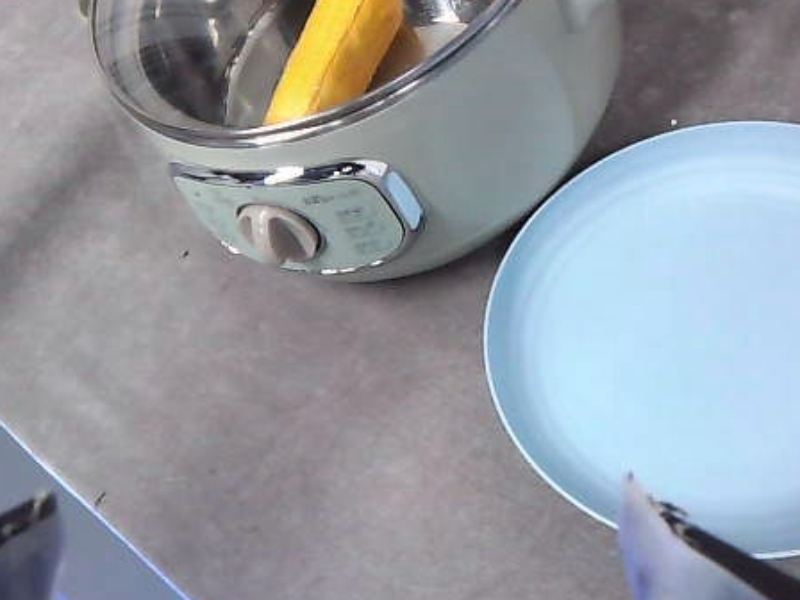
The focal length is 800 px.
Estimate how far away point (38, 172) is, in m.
0.593
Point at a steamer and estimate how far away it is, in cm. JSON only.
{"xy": [479, 149], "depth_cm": 34.8}
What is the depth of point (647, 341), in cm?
36.8
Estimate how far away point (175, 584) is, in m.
0.412
